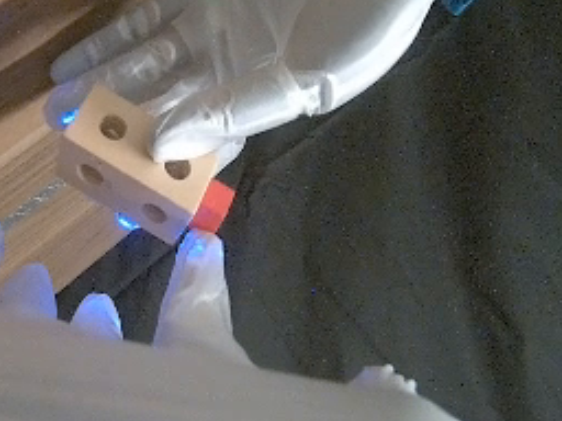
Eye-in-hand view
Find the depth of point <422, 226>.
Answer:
About 81.5 cm
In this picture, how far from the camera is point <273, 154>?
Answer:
About 77.7 cm
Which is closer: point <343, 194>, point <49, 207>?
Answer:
Point <49, 207>
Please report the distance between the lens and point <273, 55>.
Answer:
About 24.0 cm
